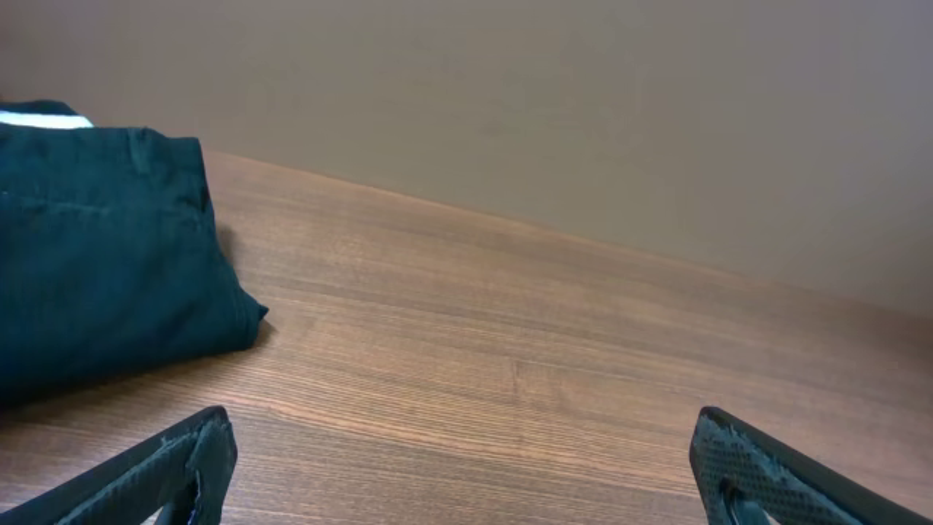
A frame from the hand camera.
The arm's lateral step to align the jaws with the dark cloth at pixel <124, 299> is 190 millimeters to the left.
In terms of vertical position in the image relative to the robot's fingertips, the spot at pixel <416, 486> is further down.
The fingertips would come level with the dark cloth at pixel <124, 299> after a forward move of 154 millimeters.
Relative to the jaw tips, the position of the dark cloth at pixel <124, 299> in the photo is higher.
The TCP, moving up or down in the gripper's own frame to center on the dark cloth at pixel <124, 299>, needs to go 60 millimeters down.
